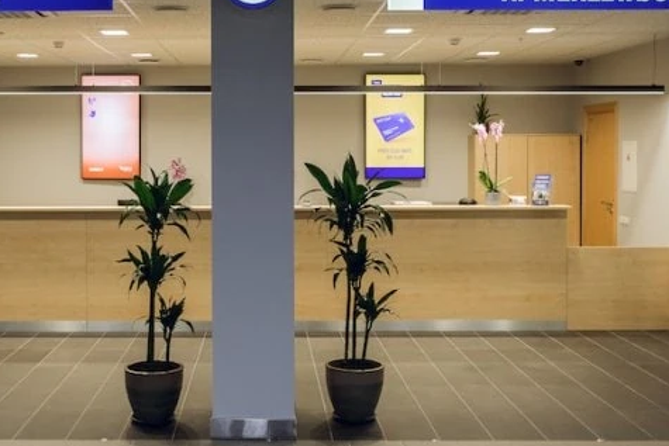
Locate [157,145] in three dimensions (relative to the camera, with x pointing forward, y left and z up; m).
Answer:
(10.97, 2.31, 1.01)

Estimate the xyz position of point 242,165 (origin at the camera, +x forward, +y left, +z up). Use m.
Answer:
(4.79, 0.52, 0.33)

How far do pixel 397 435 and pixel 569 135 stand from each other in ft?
22.5

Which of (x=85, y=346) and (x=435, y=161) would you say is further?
(x=435, y=161)

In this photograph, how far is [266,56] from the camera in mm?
4750

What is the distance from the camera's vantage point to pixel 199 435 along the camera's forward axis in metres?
4.90

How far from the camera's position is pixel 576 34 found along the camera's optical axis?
802 centimetres

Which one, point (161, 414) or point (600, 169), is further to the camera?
point (600, 169)

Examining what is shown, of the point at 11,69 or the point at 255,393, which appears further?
the point at 11,69

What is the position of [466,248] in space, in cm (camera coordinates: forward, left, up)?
(789, -118, -22)

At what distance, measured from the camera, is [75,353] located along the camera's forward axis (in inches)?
269

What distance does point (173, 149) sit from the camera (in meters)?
11.0

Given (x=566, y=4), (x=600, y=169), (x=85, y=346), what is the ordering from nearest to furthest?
(x=566, y=4), (x=85, y=346), (x=600, y=169)

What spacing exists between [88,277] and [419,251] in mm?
3002

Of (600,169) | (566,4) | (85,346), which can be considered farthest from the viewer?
(600,169)

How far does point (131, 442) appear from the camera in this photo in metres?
4.73

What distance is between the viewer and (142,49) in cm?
893

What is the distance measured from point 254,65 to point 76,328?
3.93 m

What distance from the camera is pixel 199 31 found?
7593 millimetres

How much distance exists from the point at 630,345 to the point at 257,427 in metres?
3.96

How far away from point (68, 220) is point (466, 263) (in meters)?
3.63

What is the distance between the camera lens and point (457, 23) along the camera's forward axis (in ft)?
23.7

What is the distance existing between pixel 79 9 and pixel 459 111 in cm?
762
